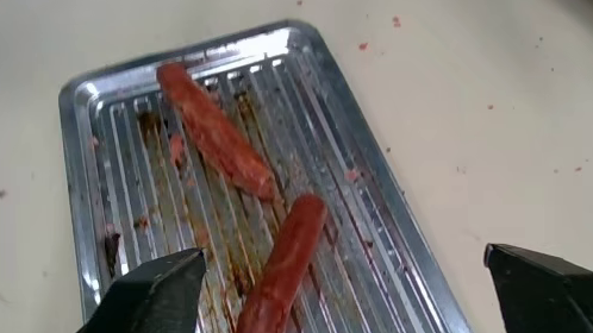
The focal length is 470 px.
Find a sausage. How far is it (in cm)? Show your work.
Position in the image: (261, 324)
Endpoints: (248, 296), (289, 310)
Apparent span = √((289 − 248)² + (310 − 296)²) = 43 px
True span ≈ 1.8 cm
Depth = focal length × true span ÷ apparent span = 470 × 1.8 ÷ 43 = 19.7 cm
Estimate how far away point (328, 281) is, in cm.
20.9
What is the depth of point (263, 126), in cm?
24.4
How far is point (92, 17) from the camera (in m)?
0.295
